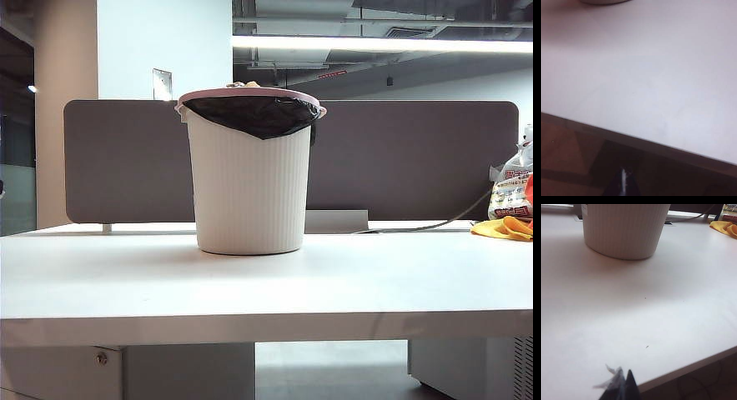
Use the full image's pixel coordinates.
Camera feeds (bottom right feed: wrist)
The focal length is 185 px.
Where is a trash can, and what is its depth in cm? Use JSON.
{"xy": [625, 228], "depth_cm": 38.9}
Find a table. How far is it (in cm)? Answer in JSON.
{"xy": [632, 306], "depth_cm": 31.5}
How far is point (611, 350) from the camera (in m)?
0.241
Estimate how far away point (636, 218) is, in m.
0.379
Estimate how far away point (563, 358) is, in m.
0.219
